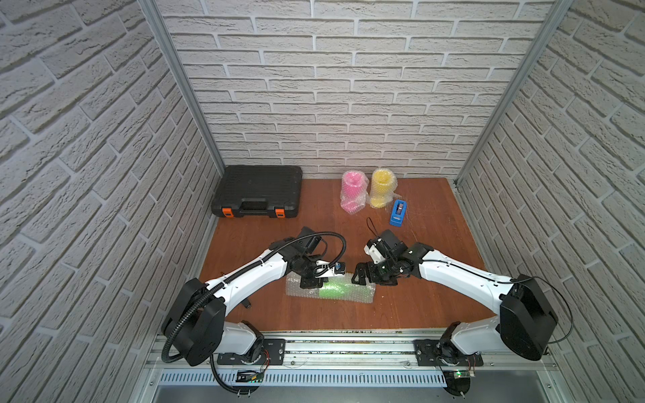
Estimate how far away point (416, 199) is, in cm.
116.2
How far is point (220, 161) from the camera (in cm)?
115.1
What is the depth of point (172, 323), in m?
0.438
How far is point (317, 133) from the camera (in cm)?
107.0
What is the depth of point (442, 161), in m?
1.183
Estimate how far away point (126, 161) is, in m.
0.642
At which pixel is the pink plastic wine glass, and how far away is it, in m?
(353, 184), 0.979 m
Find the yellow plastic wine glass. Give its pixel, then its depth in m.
(382, 180), 1.056 m
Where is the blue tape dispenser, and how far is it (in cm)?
(397, 215), 105.2 cm
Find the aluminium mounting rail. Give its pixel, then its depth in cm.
(352, 360), 74.8 cm
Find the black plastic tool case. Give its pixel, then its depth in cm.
(248, 189), 110.5 cm
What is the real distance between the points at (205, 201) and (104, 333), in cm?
57.1
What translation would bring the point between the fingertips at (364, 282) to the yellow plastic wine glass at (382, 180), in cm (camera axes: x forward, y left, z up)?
23.4, -11.2, 36.7
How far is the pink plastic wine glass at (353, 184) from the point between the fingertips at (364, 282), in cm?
37.6
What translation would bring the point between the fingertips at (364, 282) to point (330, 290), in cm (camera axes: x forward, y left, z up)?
-0.9, 11.3, -2.5
